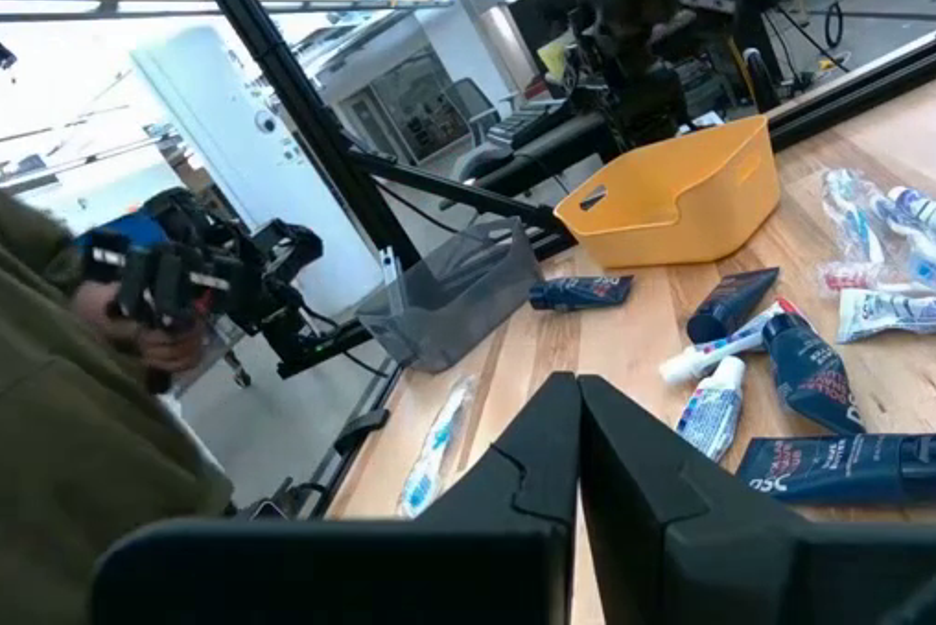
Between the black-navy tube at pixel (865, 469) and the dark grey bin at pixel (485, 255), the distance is 52.5 centimetres.
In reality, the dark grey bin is 20.0 centimetres wide.
